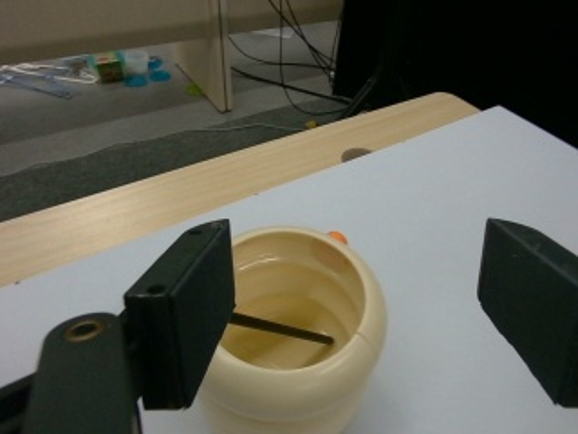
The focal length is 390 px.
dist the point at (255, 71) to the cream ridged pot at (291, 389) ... 203.1 centimeters
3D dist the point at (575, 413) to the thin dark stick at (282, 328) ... 20.7 centimeters
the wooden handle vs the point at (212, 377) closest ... no wooden handle visible
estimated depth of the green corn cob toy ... not found
